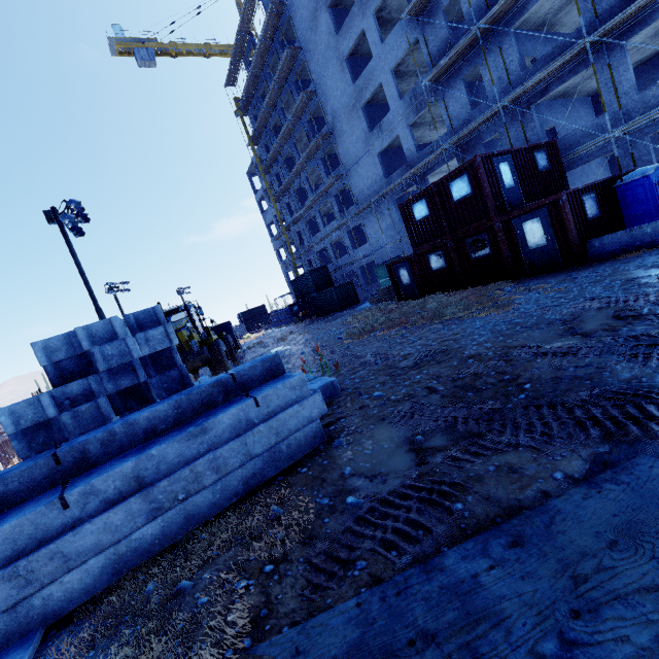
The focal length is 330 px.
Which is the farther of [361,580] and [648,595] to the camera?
[361,580]

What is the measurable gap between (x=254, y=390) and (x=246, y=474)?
4.03ft

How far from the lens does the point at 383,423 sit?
16.6 feet

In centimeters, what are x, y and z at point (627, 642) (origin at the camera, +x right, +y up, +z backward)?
(149, -156, -164)

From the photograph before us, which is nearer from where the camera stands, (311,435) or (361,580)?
(361,580)

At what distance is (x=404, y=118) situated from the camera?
24469 mm

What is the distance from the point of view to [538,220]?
12031mm

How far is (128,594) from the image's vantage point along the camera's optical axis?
11.2 feet

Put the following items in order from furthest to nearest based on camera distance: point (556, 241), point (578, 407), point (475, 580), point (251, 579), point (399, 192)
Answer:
point (399, 192), point (556, 241), point (578, 407), point (251, 579), point (475, 580)

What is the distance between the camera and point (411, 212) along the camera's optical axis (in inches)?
661

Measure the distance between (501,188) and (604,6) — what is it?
9451 millimetres

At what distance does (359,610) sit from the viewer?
2291mm

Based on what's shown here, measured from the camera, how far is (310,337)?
2048cm

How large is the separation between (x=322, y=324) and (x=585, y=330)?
20025 mm

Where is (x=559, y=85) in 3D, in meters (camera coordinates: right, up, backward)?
(11.44, 12.10, -16.38)

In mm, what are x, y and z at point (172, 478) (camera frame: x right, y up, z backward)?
(-1938, -1836, -4066)

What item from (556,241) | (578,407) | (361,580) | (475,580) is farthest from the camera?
(556,241)

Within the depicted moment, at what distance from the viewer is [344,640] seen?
6.98 feet

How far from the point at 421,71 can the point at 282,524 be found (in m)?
33.4

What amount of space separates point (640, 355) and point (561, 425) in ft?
6.25

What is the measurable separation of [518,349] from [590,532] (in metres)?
4.34

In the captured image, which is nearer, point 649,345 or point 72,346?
point 649,345

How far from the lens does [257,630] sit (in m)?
2.42
